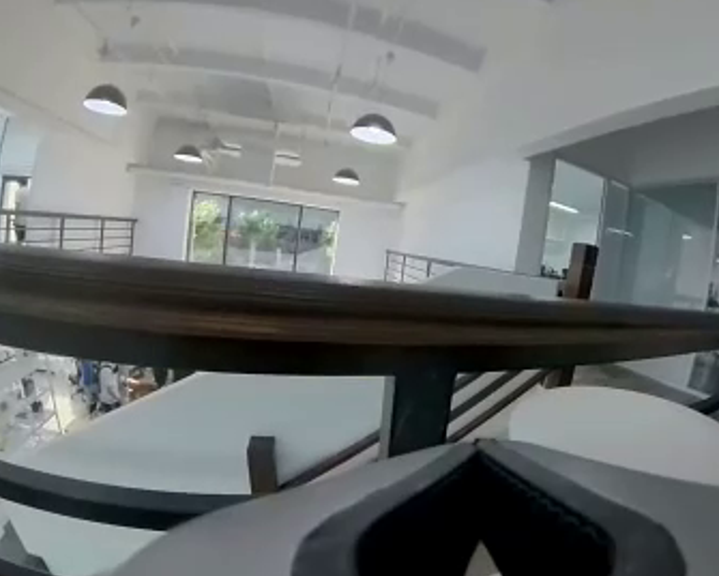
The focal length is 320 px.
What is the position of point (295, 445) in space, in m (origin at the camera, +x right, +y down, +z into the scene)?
(-0.416, 0.926, 1.897)

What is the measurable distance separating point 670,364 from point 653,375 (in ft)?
0.96

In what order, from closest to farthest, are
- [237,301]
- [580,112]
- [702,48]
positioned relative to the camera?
[237,301] → [702,48] → [580,112]

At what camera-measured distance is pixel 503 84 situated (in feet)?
10.00

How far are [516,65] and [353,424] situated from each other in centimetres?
378.0

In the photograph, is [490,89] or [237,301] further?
[490,89]

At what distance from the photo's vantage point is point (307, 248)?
6346 mm

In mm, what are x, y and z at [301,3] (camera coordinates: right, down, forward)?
(-944, -3369, 3264)

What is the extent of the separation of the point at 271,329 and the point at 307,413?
1.80 meters

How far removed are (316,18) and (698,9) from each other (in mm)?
3922

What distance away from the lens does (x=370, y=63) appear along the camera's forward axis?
419.5 centimetres

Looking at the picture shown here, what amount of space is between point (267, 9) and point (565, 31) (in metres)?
3.40

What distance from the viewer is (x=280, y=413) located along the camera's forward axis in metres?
1.85

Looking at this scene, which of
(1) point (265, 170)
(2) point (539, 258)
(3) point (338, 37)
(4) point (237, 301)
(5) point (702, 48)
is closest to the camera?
(4) point (237, 301)

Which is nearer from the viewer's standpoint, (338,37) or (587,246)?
(587,246)

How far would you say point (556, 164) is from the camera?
3304 mm

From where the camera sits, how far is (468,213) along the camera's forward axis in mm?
4105

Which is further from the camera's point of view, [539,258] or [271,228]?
[271,228]

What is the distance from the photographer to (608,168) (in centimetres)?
302.2

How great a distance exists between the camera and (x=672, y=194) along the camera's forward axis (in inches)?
102.29

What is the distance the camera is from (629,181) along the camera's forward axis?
3.09 meters

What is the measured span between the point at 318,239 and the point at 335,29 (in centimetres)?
365.4

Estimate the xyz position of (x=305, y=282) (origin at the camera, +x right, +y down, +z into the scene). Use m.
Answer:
(-0.040, -0.004, 0.251)
